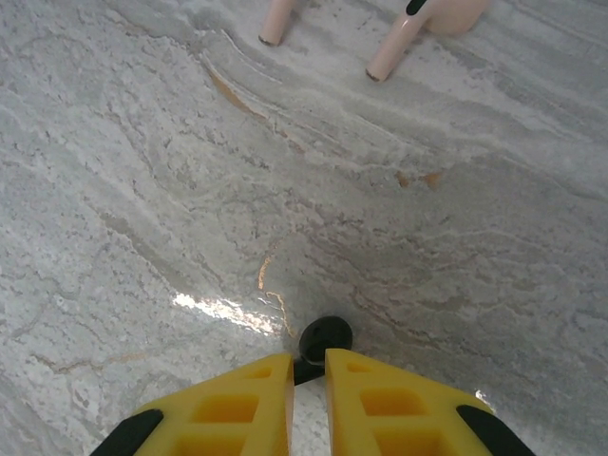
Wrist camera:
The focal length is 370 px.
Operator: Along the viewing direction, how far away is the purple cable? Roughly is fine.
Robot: not in frame
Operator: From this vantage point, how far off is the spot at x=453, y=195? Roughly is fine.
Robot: 0.10 m
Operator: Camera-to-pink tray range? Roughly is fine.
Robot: not in the image
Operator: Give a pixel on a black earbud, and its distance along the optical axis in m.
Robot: x=325, y=336, 0.10 m
